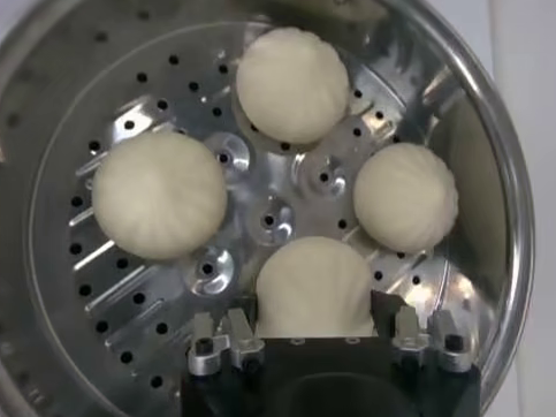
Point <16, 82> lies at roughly 185 millimeters from the camera.
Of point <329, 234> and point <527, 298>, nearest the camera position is point <527, 298>.
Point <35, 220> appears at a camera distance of 221 millimeters.
